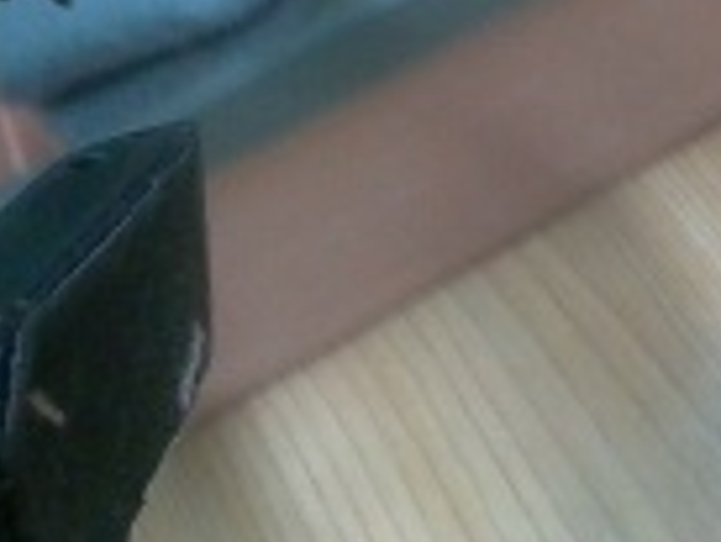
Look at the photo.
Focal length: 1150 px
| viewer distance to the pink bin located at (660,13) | 196mm |
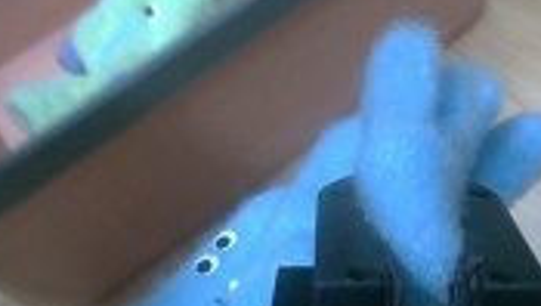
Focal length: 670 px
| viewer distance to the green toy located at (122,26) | 303mm |
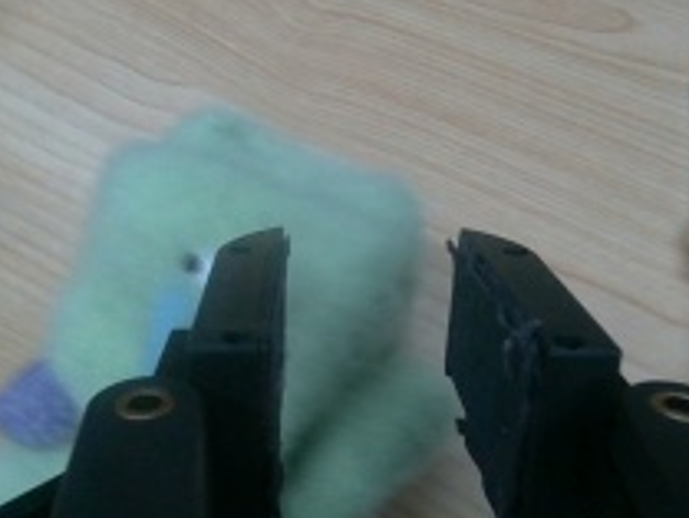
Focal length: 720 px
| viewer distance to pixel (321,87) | 218mm |
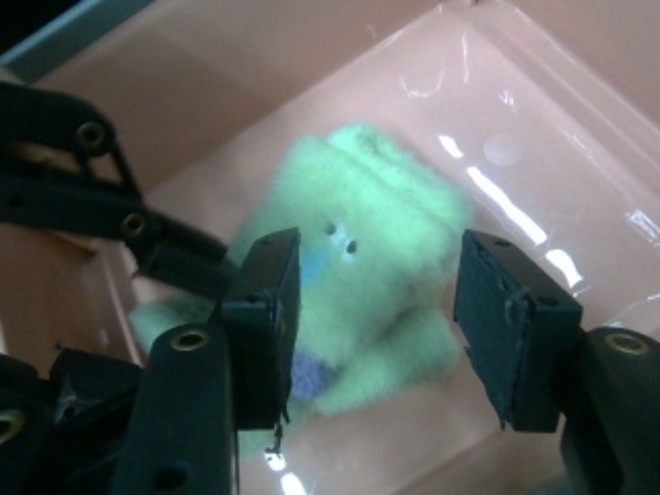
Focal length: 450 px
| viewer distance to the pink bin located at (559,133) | 185mm |
